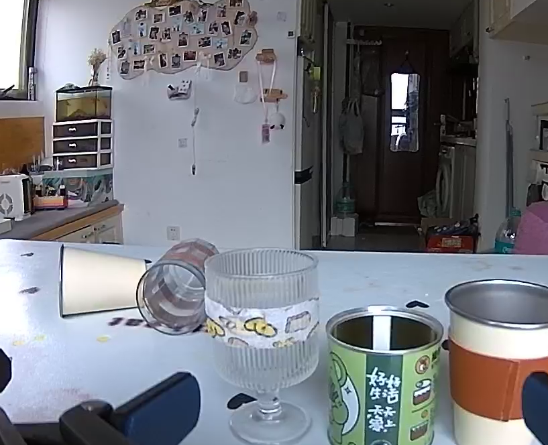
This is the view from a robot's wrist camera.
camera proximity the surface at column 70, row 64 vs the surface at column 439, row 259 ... surface at column 439, row 259
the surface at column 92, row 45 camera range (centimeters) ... 282
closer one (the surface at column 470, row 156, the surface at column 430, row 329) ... surface at column 430, row 329
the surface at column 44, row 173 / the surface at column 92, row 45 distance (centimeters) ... 83
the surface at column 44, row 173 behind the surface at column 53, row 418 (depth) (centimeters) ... 230
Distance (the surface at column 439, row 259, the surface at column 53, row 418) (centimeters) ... 59
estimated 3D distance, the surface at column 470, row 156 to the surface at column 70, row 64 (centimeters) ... 268
